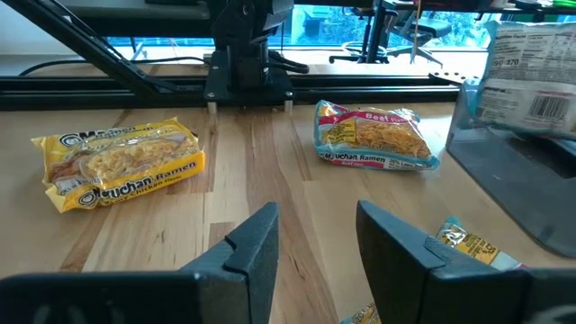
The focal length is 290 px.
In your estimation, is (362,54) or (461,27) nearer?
(362,54)

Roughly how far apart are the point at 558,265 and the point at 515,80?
0.17 metres

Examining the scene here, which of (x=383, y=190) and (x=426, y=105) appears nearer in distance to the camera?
(x=383, y=190)

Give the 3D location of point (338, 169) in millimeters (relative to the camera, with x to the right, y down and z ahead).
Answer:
(51, 8, 322)

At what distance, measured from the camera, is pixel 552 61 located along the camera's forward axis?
10.79 inches

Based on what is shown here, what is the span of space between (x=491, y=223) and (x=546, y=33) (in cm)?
18.4

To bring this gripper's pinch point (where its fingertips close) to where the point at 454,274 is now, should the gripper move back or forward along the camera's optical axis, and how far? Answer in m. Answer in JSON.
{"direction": "back", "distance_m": 0.053}

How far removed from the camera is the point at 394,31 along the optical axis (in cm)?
313.0

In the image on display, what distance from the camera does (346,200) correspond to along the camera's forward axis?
28.4cm

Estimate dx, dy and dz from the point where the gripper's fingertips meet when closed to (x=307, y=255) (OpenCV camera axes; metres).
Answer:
(0.001, 0.055, 0.122)

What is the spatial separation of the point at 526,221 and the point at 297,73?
14.65 inches

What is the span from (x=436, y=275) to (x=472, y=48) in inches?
171.29

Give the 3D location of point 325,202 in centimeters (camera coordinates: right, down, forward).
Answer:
(3.1, 3.9, 27.9)

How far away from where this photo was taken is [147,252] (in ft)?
0.74

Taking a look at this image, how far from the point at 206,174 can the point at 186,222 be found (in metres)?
0.07

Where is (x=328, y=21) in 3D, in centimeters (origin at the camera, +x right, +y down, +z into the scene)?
(39.9, -156.6, 322.9)

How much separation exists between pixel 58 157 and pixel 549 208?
43.1 centimetres

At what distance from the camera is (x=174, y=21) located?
654mm

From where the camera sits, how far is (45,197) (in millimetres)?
265

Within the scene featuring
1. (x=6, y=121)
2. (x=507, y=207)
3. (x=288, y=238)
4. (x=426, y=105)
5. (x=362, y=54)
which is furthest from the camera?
(x=362, y=54)

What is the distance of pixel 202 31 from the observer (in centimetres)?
67.9

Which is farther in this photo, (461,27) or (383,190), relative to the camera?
(461,27)

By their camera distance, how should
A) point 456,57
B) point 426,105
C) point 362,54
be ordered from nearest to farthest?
point 426,105
point 362,54
point 456,57

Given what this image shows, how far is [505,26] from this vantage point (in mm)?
280

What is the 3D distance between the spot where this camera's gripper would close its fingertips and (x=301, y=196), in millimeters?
176

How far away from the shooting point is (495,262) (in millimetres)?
191

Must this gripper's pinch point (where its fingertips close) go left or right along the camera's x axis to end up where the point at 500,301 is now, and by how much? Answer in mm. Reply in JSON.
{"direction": "right", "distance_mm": 19}
